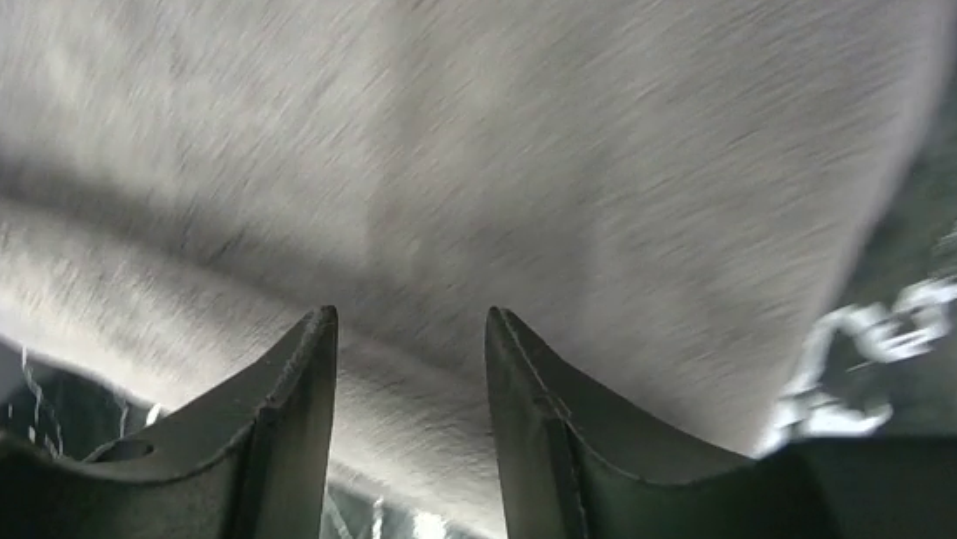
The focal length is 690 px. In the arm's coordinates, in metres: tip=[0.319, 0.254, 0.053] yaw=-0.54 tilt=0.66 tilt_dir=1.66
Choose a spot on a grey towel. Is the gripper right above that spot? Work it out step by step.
Grey towel: pixel (227, 93)
Spot straight below the gripper: (450, 284)
Error right in the picture ≈ -0.059 m
Error up in the picture ≈ 0.044 m
Picture right, in the arm's axes = (cos(yaw), sin(yaw)) = (cos(-0.54), sin(-0.54)) = (0.858, -0.514)
Picture up, in the arm's axes = (-sin(yaw), cos(yaw)) = (0.514, 0.858)
Move = error right × picture right + error up × picture up = -0.059 × (0.858, -0.514) + 0.044 × (0.514, 0.858) = (-0.028, 0.068) m
Target = tip + move = (0.319, 0.254) + (-0.028, 0.068) = (0.291, 0.322) m
Distance to move = √((-0.028)² + 0.068²) = 0.074 m
Lined up (within 0.02 m)? 0.074 ≥ 0.02, so no
